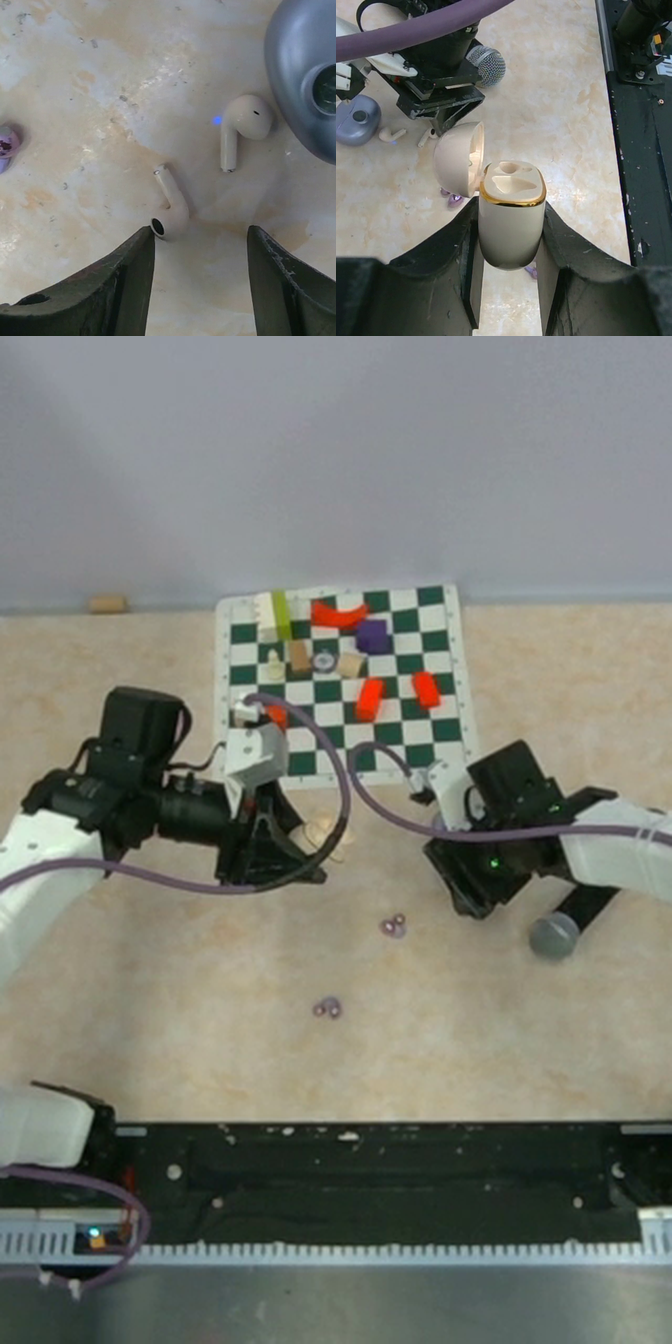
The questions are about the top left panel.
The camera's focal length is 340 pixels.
What left-right shift would put the TCP in line with the earbud located at x=171, y=201?

1.3 centimetres left

I need the approach-axis distance from the fingertips to the earbud located at x=171, y=201.

0.9 centimetres

